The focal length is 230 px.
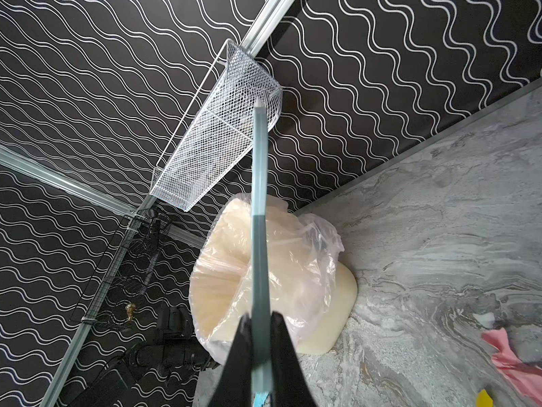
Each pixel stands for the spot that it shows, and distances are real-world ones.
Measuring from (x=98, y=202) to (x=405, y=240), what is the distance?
38.45 inches

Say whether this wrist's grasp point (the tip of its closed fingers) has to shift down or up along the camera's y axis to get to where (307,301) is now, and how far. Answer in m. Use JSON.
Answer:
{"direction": "down", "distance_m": 0.078}

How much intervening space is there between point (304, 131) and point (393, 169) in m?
0.219

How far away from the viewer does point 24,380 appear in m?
0.562

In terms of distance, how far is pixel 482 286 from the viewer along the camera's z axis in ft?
1.107

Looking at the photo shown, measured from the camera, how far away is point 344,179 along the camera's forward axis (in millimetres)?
646

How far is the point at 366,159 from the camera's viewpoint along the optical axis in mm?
586

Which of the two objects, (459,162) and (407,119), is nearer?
(459,162)

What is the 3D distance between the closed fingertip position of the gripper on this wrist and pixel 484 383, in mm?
372

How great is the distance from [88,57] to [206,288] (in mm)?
523

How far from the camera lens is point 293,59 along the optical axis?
16.89 inches

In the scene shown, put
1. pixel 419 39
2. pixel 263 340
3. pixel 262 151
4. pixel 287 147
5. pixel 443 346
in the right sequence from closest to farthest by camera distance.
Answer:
pixel 263 340 < pixel 262 151 < pixel 443 346 < pixel 419 39 < pixel 287 147

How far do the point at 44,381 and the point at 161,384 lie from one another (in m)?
0.318

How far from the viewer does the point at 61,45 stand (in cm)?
45.0

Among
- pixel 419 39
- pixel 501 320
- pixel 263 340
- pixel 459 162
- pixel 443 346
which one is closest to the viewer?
pixel 263 340

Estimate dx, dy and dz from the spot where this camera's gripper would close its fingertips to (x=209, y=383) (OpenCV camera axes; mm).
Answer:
(-187, 479, 621)

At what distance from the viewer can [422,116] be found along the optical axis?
48.6 centimetres

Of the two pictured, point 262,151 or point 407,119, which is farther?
point 407,119

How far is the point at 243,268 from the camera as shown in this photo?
1.680 feet

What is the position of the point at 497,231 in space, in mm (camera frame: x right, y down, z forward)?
(328, 37, 349)

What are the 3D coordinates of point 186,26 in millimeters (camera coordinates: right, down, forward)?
(-155, -303, 402)

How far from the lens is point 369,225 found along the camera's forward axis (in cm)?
51.9

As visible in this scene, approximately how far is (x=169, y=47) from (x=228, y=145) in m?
0.217

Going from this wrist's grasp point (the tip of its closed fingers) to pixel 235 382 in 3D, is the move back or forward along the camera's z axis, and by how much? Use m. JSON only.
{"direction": "back", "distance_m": 0.032}

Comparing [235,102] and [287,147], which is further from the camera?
[287,147]

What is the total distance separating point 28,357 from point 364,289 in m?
0.867

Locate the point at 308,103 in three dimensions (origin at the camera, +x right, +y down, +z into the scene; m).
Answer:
(0.080, -0.202, 0.492)
